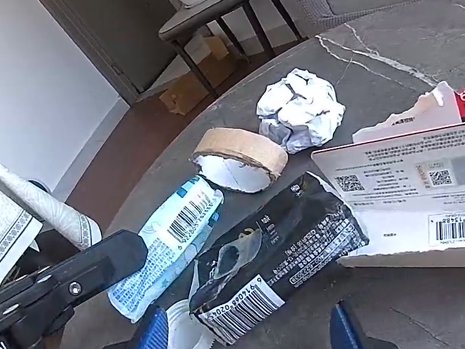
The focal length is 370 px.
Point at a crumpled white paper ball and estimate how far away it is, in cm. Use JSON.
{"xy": [300, 108], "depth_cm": 19.0}
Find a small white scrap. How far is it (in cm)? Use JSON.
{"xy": [183, 340], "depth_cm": 15.9}
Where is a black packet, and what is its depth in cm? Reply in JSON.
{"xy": [279, 253], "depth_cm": 13.0}
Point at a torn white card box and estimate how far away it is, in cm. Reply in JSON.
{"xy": [429, 192], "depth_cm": 13.2}
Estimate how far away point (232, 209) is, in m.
0.216
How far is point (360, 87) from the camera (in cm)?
22.7
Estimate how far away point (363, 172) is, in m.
0.139
